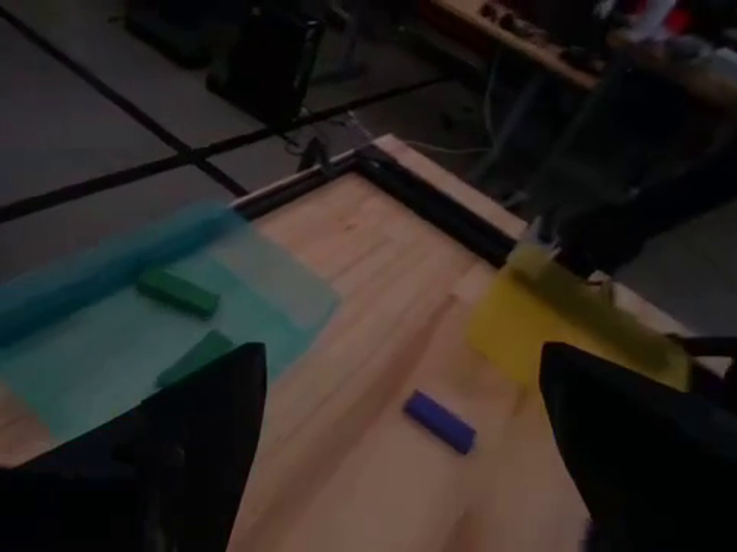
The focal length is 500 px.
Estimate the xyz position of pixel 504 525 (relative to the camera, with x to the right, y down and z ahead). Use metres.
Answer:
(0.124, 0.227, 0.450)

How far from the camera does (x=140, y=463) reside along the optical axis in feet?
0.190

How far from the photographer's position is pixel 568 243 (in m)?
0.718

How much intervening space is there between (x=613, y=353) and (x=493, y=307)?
178 mm

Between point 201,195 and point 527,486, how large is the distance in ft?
5.939

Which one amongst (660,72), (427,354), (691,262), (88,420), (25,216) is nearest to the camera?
(88,420)

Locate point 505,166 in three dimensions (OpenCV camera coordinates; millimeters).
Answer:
(850, -678, 3092)

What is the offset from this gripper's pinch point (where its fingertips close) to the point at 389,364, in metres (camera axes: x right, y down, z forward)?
(0.014, 0.076, 0.433)

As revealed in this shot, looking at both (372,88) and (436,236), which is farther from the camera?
(372,88)

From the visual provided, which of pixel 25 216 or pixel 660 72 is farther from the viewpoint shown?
pixel 660 72

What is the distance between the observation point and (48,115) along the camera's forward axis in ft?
6.655

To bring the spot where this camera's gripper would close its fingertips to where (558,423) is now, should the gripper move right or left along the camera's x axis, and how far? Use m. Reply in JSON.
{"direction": "right", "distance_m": 0.030}

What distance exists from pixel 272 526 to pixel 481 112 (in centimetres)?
360.0

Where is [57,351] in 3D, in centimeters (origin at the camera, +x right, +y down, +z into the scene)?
(-26.2, 6.4, 41.1)

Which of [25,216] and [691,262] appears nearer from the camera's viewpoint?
[25,216]

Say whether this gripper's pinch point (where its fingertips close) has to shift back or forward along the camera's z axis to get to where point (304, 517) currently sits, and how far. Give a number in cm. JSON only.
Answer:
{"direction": "forward", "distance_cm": 28.0}

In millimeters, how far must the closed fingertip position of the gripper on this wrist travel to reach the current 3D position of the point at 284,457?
347

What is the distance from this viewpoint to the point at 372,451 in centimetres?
45.6

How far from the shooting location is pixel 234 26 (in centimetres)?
247.9

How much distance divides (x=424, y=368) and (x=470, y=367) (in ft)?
0.211

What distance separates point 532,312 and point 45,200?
1.706 m

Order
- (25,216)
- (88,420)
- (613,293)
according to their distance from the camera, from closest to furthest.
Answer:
(88,420)
(613,293)
(25,216)

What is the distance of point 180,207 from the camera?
6.259 ft

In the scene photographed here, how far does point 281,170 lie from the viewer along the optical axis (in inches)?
91.83

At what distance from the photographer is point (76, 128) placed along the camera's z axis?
2.035 metres

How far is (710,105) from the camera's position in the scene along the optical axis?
2.278 m

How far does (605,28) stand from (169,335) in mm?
2533
